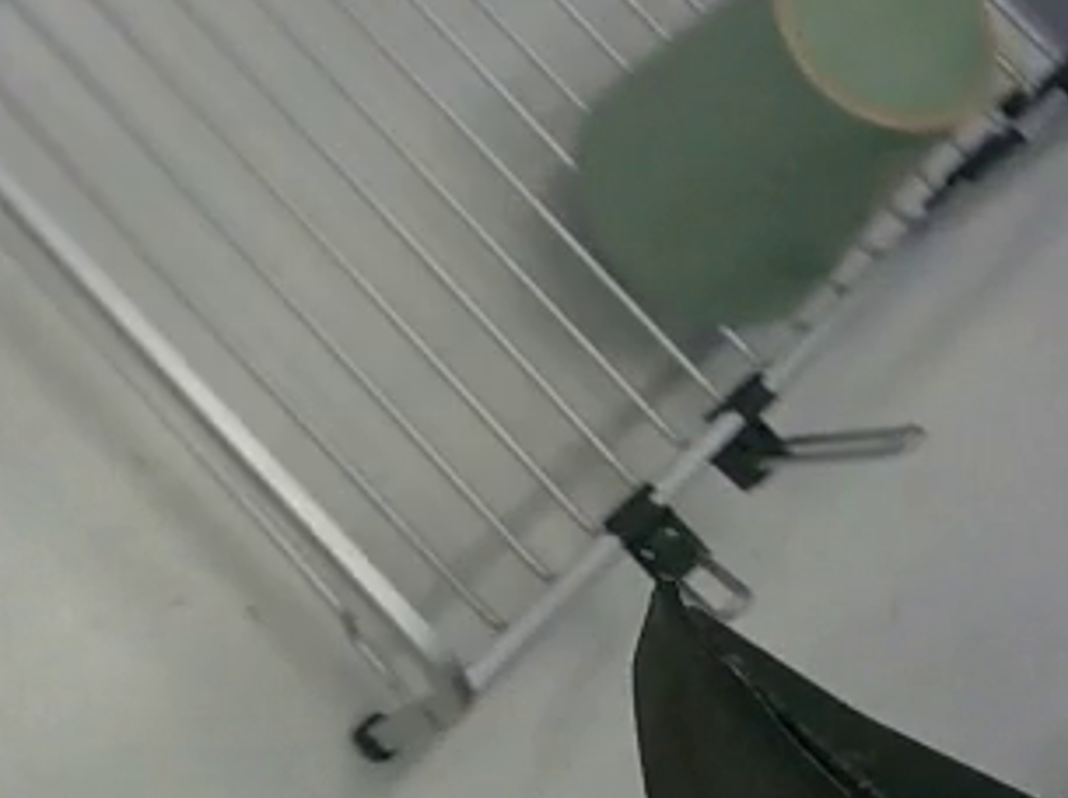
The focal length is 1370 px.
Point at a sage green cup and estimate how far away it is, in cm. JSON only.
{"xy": [747, 148], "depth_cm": 41.5}
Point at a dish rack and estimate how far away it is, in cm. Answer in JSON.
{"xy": [257, 26], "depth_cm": 52.3}
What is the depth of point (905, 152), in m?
0.40
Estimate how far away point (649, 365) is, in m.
0.52
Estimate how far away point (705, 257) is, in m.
0.45
